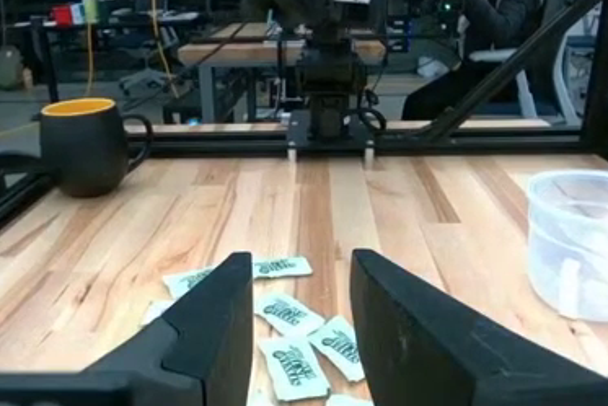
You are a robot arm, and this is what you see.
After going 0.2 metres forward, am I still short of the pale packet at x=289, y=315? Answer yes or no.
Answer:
yes
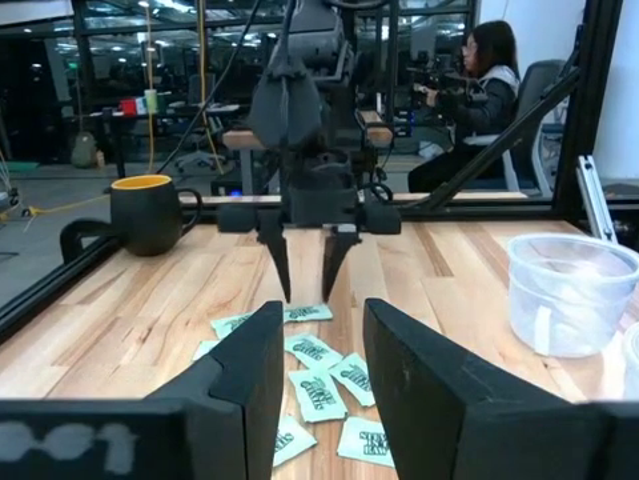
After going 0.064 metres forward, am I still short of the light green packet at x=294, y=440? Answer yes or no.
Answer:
yes
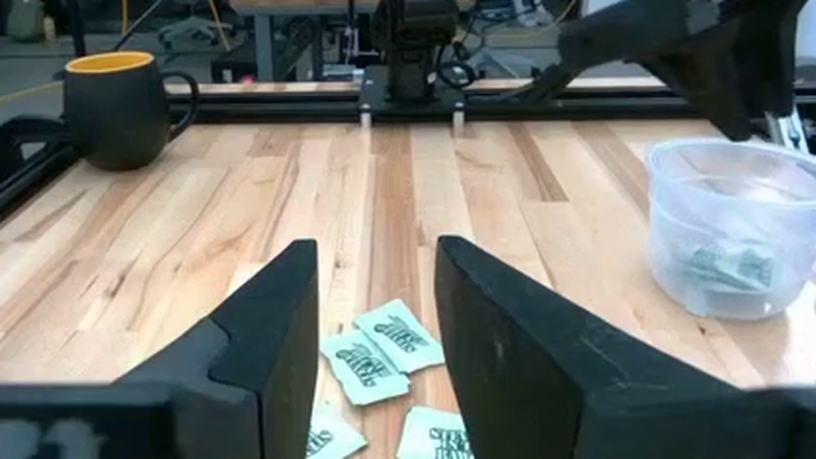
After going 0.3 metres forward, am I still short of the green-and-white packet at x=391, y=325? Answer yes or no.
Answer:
no
